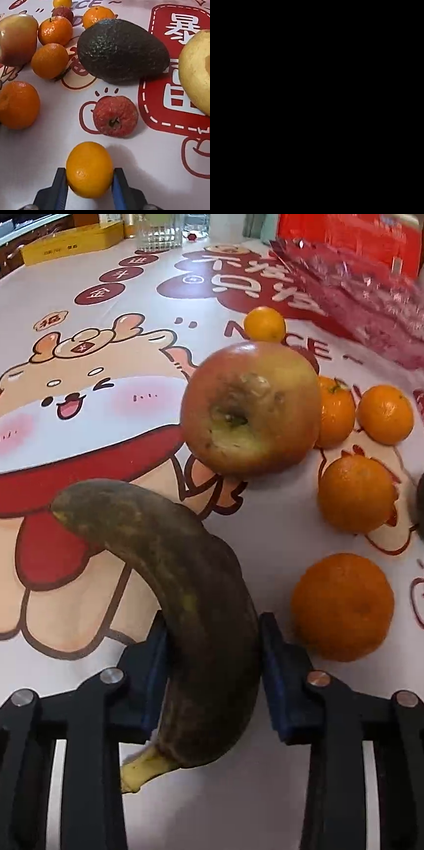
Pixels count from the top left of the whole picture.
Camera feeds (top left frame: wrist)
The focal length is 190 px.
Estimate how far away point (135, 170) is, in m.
0.14
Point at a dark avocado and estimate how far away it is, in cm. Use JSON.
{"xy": [121, 51], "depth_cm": 14.1}
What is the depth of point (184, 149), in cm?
13.2
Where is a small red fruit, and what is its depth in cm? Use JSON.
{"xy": [115, 115], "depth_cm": 13.0}
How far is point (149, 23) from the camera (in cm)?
20.9
